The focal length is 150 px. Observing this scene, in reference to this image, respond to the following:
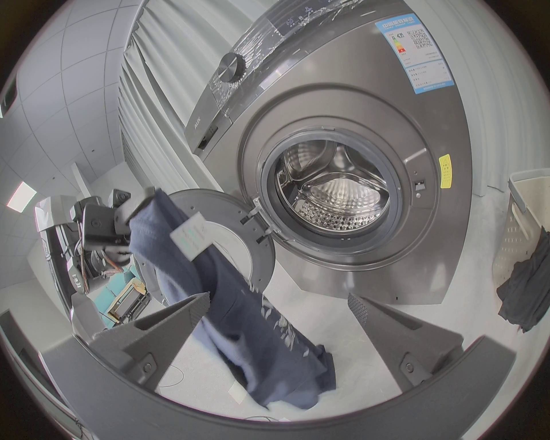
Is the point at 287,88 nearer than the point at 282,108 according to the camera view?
Yes

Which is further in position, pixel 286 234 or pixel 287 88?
pixel 286 234

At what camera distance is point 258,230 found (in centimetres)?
44.0

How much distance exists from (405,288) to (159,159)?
2210mm

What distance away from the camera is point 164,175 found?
156.5cm

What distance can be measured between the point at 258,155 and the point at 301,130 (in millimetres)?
125

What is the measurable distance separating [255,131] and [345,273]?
1.535 ft

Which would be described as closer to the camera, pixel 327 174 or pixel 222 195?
pixel 222 195

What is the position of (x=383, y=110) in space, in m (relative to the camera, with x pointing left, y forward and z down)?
(-0.155, 0.153, -0.156)

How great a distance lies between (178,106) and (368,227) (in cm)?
154.5

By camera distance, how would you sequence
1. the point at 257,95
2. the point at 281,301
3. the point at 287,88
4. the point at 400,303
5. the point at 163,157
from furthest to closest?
the point at 163,157 > the point at 281,301 > the point at 400,303 > the point at 257,95 > the point at 287,88

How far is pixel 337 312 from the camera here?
52.6 centimetres

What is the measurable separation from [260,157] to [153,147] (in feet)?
5.912

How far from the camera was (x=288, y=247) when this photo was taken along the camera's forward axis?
51.1 cm

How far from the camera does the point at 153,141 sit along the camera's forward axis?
1220 millimetres

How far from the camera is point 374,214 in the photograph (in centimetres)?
53.1

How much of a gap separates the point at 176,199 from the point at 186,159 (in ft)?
3.628

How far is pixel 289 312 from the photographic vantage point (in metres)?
0.650

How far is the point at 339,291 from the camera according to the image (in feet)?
1.728

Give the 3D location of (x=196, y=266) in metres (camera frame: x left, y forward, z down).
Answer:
(0.073, 0.125, 0.043)

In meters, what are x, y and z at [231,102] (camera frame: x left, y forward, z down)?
(0.092, 0.250, -0.240)

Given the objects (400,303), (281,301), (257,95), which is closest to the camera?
(257,95)

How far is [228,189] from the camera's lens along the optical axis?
46.4cm
